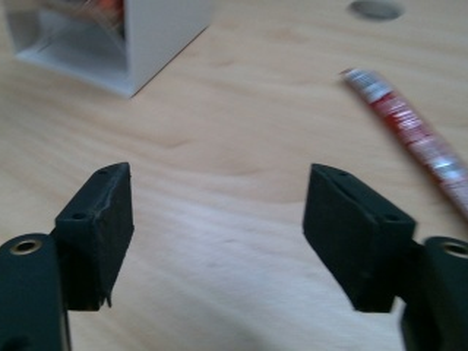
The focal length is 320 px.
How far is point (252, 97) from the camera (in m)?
0.24
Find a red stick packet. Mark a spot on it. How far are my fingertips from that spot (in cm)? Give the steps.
Where the fingertips would meet: at (217, 193), depth ≈ 11.2 cm
Red stick packet: at (424, 144), depth ≈ 18.9 cm
Ahead = object depth - fingertip depth = 18.9 - 11.2 = 7.7 cm
Right of the fingertips ≈ 13.1 cm
Down from the fingertips ≈ -2.5 cm
Total distance = sqrt(ahead^2 + right^2 + down^2) = sqrt(7.7^2 + 13.1^2 + (-2.5)^2) = 15.4 cm
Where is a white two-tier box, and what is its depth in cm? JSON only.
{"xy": [123, 37], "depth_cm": 22.3}
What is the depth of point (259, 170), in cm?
19.6
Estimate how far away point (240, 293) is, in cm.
15.0
